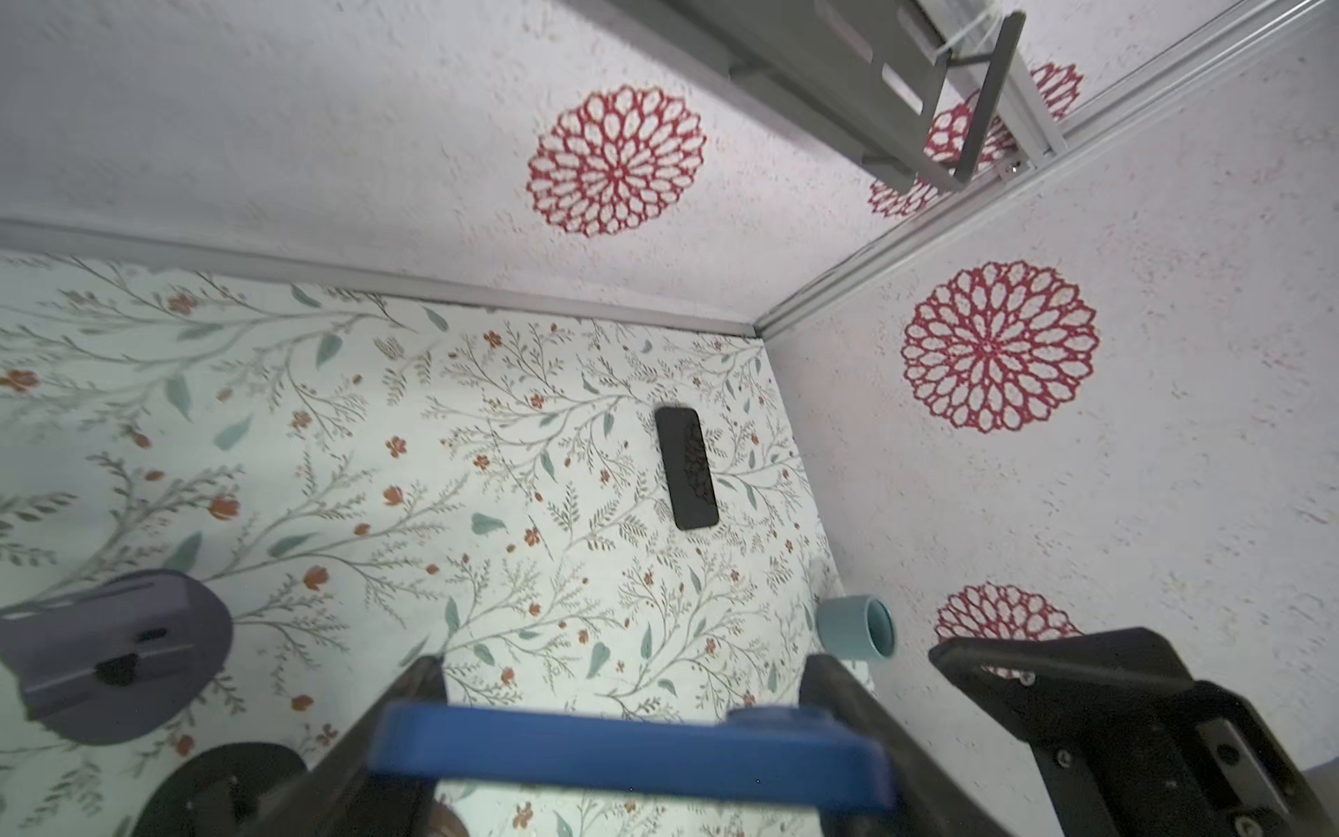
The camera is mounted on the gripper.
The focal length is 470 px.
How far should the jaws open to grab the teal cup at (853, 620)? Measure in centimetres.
9.5 centimetres

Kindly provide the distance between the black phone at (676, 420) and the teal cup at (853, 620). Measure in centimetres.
33.0 centimetres

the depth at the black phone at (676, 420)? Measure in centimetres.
58.9 centimetres

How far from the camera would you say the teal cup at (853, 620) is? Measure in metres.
0.596 metres

